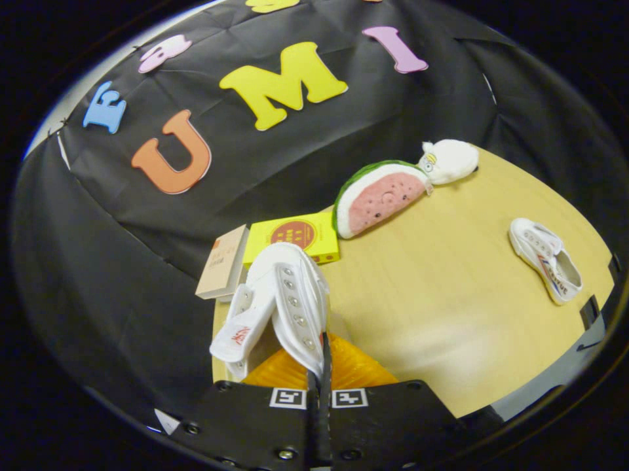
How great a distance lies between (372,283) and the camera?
46.1 centimetres

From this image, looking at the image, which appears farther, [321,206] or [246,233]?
[321,206]

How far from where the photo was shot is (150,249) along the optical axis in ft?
2.552

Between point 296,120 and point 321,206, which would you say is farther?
point 321,206

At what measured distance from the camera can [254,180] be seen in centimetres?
71.6

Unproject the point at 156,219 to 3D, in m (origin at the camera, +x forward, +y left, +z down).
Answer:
(0.718, 0.687, -0.083)

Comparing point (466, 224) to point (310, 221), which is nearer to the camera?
point (466, 224)

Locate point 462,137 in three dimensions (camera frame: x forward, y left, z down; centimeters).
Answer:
(67.7, -66.4, -52.6)

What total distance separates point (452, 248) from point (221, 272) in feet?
2.017

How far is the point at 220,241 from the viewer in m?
0.715

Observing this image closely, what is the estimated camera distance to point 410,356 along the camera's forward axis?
28.9 cm

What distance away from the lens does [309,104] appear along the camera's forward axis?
22.44 inches

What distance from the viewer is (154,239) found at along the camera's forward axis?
77.2 centimetres

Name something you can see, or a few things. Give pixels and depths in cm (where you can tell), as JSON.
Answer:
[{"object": "pale wooden bench", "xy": [443, 308], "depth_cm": 32.3}, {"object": "white canvas shoe", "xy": [284, 297]}]

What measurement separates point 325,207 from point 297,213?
0.115 meters

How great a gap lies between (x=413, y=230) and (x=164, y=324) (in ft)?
3.581

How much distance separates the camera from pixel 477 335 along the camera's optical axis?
0.239 m

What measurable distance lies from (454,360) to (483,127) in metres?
1.127
